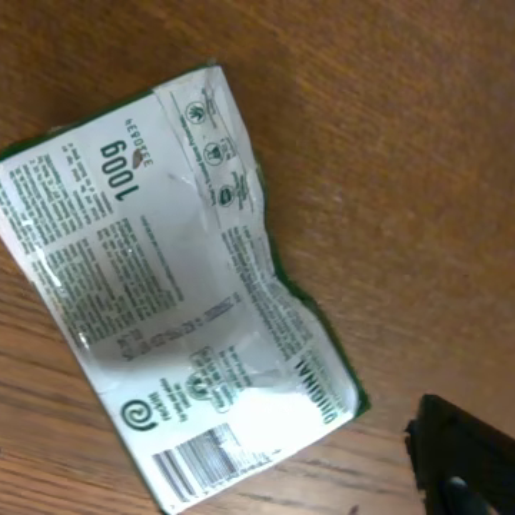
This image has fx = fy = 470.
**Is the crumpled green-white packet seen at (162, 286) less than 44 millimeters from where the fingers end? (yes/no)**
yes

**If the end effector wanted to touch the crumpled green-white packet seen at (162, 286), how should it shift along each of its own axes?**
left 8 millimeters, then up 27 millimeters, then forward 10 millimeters

